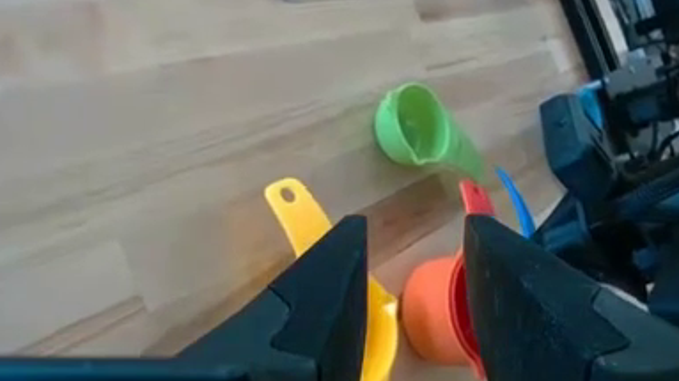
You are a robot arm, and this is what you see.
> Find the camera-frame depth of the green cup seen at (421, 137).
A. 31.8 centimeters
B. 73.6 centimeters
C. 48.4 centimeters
C.
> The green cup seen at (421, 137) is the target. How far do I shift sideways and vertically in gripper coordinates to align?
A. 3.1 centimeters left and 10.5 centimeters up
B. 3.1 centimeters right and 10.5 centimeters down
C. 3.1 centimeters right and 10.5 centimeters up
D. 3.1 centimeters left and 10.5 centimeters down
B.
